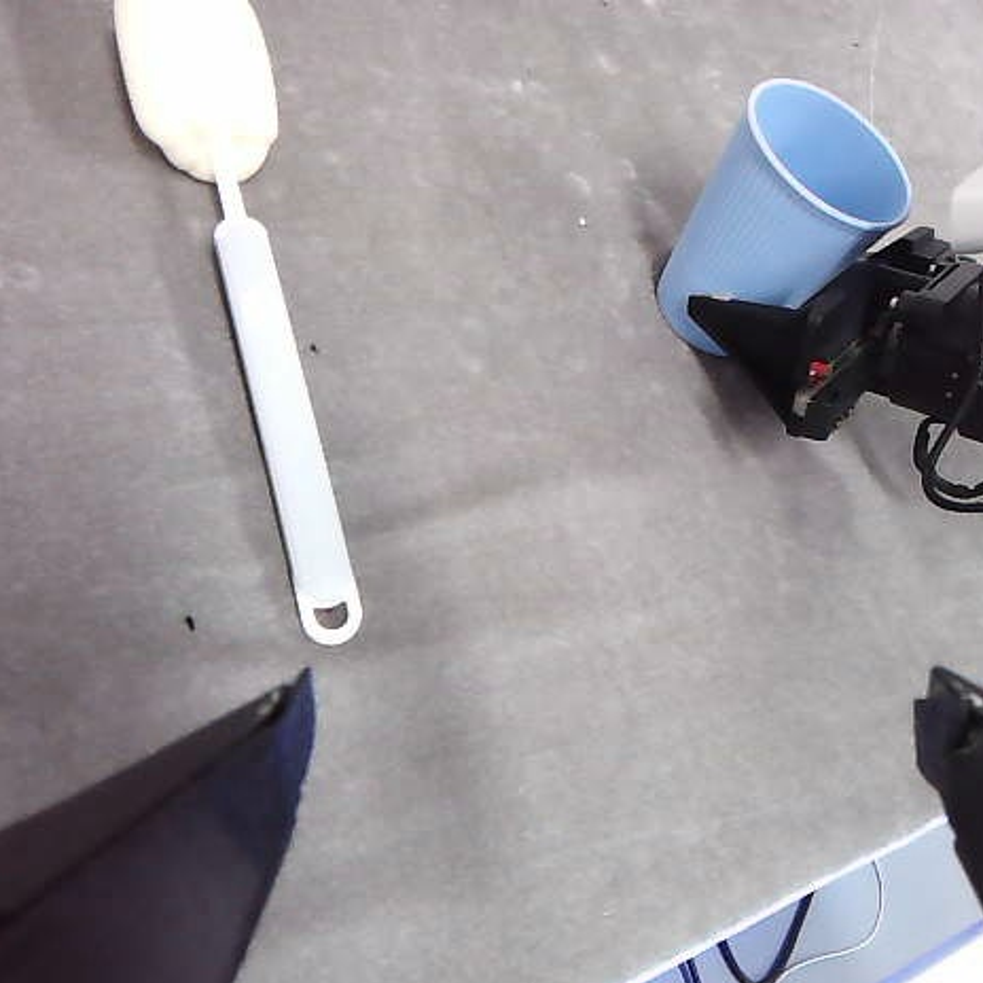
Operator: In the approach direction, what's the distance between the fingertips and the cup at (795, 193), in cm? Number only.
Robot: 26.2
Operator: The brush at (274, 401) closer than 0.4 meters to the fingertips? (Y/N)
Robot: Y.
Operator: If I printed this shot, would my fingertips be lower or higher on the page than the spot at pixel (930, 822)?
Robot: Higher.
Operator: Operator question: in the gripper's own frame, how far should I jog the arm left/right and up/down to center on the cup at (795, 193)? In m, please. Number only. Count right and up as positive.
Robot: [0.065, 0.057]
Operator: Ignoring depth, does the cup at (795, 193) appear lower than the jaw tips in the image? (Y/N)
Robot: N.
